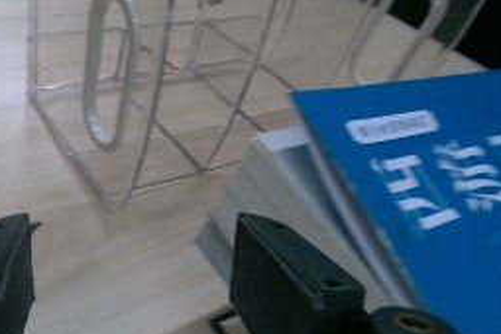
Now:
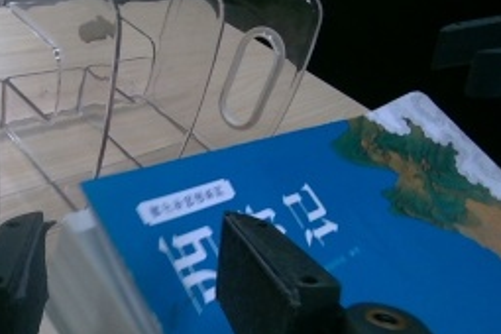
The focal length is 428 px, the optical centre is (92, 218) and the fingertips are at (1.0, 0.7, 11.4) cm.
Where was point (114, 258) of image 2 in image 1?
[328, 172]
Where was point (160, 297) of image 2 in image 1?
[382, 217]
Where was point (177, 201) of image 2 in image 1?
[384, 125]
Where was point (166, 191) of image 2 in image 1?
[371, 114]
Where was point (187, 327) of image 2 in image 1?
[414, 251]
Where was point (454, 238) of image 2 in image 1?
out of view
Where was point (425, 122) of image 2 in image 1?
out of view
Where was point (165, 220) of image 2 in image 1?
[375, 141]
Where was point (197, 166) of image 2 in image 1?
[397, 93]
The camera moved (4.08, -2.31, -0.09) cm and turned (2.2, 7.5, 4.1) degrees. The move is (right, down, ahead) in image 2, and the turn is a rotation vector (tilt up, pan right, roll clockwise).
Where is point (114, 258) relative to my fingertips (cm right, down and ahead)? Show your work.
In image 1: (328, 172)
Lens distortion: small
Without the rotation = (328, 172) rotated by (-2.2, -7.5, -4.1) degrees = (256, 177)
Disparity in x = 256 - 114 = 142 px
Pixels from centre = 256 - 92 = 164 px
Depth = (focal length × move right - pixels from centre × move ahead) / disparity = (428 × 4.08 - 164 × (-0.09)) / 142 = (1746.24 - (-14.76)) / 142 = 1761 / 142 = 12.4 cm
Right of the camera = (x - centre x) × depth / focal length = (114 - 92) × 12.4 / 428 = 0.6 cm
Down from the camera = (y - centre y) × depth / focal length = (258 - 218) × 12.4 / 428 = 1.2 cm
From the fingertips = (right, down, depth) - fingertips = (0.6, 1.2, 12.4) - (1.0, 0.7, 11.4) = (-0.4, 0.5, 1.0) cm
Would closing now pinch that exact spot? maybe
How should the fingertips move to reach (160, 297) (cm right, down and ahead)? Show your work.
In image 1: (382, 217)
Lens distortion: small
Without the rotation = (382, 217) rotated by (-2.2, -7.5, -4.1) degrees = (306, 216)
Disparity in x = 306 - 160 = 146 px
Pixels from centre = 306 - 92 = 214 px
Depth = (focal length × move right - pixels from centre × move ahead) / disparity = (428 × 4.08 - 214 × (-0.09)) / 146 = (1746.24 - (-19.26)) / 146 = 1765.5 / 146 = 12.1 cm
Right of the camera = (x - centre x) × depth / focal length = (160 - 92) × 12.1 / 428 = 1.9 cm
Down from the camera = (y - centre y) × depth / focal length = (297 - 218) × 12.1 / 428 = 2.2 cm
From the fingertips = (right, down, depth) - fingertips = (1.9, 2.2, 12.1) - (1.0, 0.7, 11.4) = (0.9, 1.5, 0.7) cm
Would closing now pinch that exact spot? maybe
